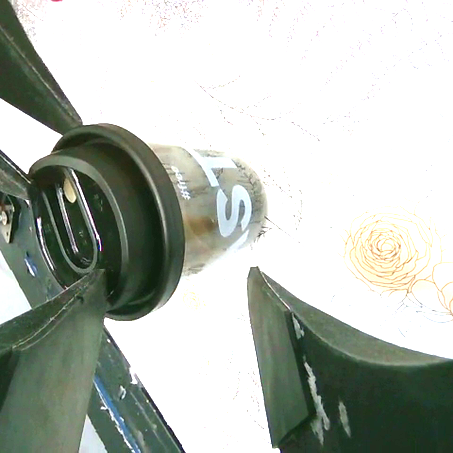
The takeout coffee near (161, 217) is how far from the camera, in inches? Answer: 5 inches.
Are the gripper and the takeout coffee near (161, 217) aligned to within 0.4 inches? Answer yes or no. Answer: No.
